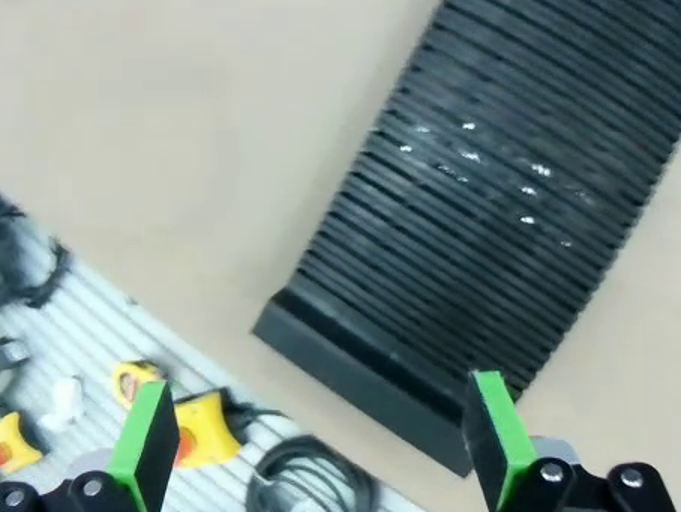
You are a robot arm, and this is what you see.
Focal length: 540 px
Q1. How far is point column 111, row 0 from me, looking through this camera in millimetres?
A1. roughly 414 millimeters

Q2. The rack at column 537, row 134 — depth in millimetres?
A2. roughly 315 millimeters

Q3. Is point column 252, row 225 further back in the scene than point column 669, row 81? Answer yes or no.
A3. yes

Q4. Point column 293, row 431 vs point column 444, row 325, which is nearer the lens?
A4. point column 444, row 325

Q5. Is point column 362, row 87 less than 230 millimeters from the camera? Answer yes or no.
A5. no

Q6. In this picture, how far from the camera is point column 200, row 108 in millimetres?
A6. roughly 403 millimeters

